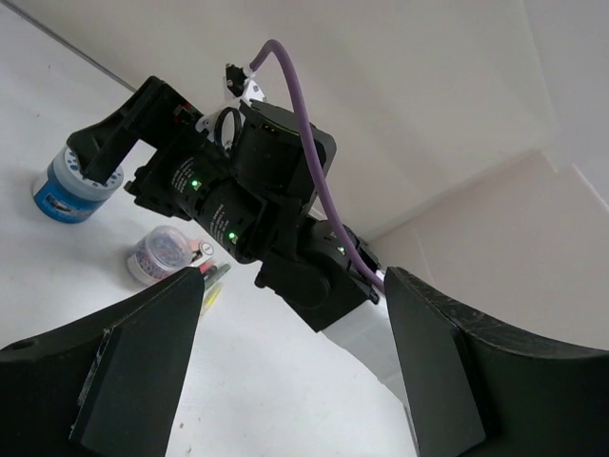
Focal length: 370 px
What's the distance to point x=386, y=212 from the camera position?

roughly 1004 mm

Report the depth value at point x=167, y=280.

roughly 125 mm

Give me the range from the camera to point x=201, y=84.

roughly 636 mm

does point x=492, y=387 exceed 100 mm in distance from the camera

no

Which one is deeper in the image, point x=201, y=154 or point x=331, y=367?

point x=331, y=367

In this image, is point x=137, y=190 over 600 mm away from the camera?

no

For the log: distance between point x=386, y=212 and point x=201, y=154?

roughly 759 mm

